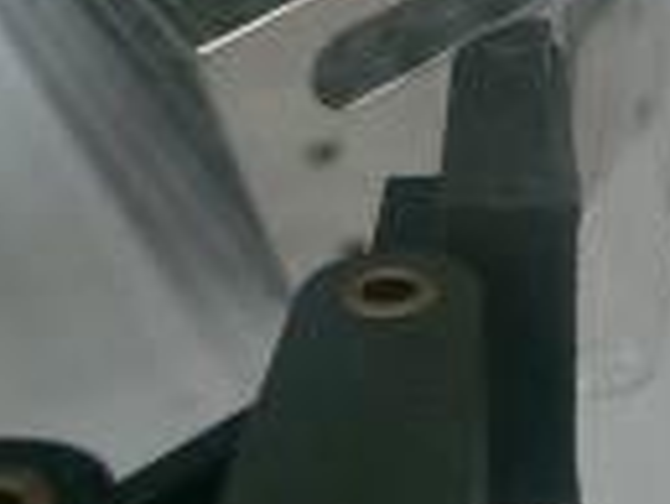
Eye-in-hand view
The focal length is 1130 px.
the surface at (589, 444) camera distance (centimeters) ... 22.0
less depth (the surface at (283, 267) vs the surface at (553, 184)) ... surface at (553, 184)
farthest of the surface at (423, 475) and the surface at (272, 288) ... surface at (272, 288)
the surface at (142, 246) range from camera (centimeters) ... 28.9
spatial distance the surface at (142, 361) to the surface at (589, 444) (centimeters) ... 10.2
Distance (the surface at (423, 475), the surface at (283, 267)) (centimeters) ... 19.6
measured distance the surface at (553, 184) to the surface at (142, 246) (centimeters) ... 22.1
